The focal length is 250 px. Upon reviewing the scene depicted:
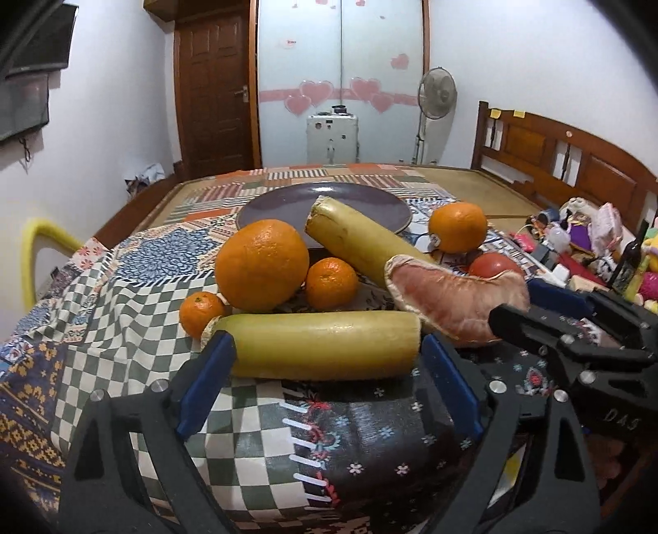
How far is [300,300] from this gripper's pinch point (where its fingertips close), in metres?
0.057

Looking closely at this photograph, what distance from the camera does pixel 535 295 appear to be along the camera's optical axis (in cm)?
13.5

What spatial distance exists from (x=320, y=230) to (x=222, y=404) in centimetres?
12.8

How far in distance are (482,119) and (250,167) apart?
2.236 m

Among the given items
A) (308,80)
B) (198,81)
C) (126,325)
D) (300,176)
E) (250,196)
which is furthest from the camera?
(198,81)

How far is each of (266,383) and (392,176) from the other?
46.71 inches

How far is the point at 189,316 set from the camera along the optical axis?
141mm

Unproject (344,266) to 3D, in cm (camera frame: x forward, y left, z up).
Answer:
(16.7, -0.9, -0.1)

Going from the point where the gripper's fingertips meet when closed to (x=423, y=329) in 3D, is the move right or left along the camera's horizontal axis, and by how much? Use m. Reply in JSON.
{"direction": "right", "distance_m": 0.056}

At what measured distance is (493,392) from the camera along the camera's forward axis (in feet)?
0.205

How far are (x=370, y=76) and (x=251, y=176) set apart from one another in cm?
148.2

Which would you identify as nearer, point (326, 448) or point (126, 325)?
point (326, 448)

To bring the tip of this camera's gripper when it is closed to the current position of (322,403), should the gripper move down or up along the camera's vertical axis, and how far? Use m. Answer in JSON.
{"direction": "down", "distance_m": 0.038}

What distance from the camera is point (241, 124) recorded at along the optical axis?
2.228 m

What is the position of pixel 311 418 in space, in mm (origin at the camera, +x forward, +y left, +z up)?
(110, 9, -78)

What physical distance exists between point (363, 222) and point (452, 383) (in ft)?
0.397

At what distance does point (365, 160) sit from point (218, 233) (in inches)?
83.03

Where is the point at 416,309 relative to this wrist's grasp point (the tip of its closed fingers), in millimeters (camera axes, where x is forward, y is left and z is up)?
(9, -51, 9)

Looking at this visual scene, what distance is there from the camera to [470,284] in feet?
0.450

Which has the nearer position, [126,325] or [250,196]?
[126,325]

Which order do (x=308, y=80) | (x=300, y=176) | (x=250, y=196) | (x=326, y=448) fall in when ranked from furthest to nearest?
(x=308, y=80)
(x=300, y=176)
(x=250, y=196)
(x=326, y=448)

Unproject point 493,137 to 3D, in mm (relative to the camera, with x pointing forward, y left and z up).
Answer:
(1246, -1070, 833)

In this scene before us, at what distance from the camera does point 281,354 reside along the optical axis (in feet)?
0.378

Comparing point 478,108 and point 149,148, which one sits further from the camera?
point 149,148

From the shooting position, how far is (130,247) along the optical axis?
10.20 inches

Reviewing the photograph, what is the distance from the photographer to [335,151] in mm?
1699

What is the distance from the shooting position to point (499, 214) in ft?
2.770
